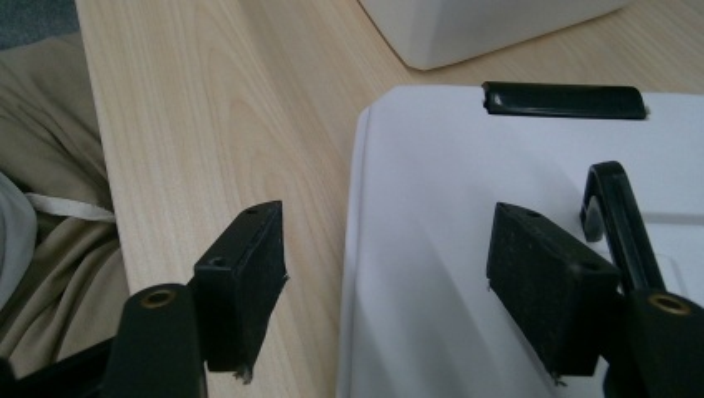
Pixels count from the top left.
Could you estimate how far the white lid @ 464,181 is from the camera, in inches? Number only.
5.6

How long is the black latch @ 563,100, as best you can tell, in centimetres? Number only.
6.8

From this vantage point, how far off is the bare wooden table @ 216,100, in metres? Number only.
0.194

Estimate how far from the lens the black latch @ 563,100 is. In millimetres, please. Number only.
155

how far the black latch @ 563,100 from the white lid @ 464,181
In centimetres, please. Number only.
6.1

